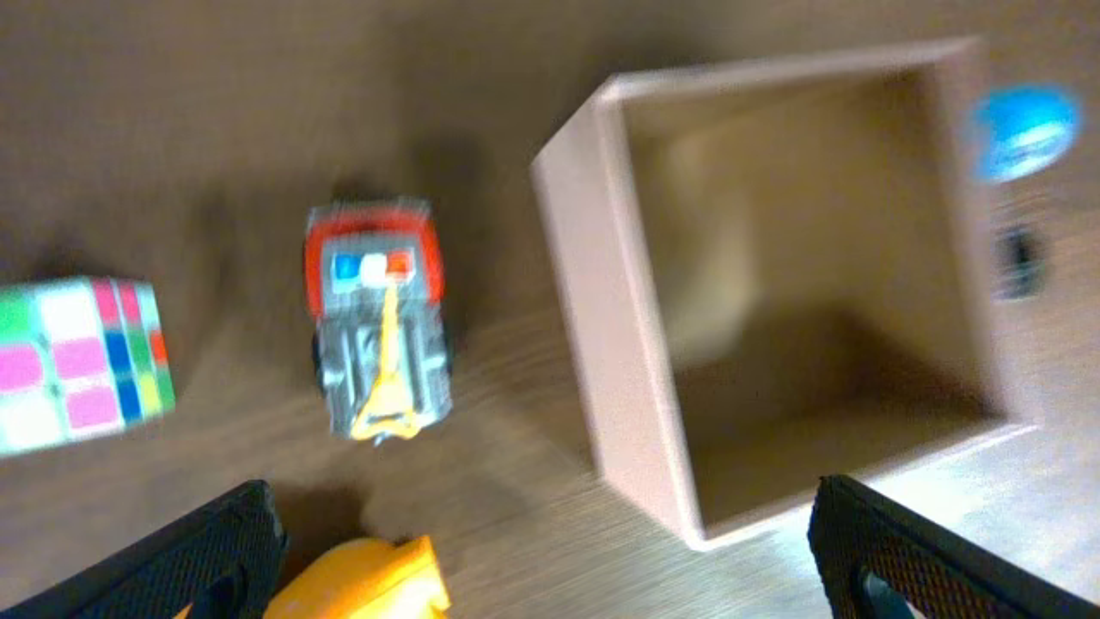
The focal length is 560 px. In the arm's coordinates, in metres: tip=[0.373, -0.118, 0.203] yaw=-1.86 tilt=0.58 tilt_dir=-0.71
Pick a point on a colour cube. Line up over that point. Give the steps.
Colour cube: at (86, 379)
Spot straight below the gripper: (446, 399)
Gap right in the image ≈ -0.140 m
Gap up in the image ≈ 0.014 m
Image right, in the arm's axes = (cos(yaw), sin(yaw)) = (cos(-1.86), sin(-1.86)) = (-0.285, -0.958)
Image up, in the arm's axes = (-sin(yaw), cos(yaw)) = (0.958, -0.285)
Move = gap right × image right + gap up × image up = -0.140 × (-0.285, -0.958) + 0.014 × (0.958, -0.285) = (0.053, 0.130) m
Target = tip + move = (0.373, -0.118) + (0.053, 0.130) = (0.426, 0.012) m
Distance to move = √(0.053² + 0.130²) = 0.140 m
Lined up already (within 0.02 m)? 0.140 ≥ 0.02, so no
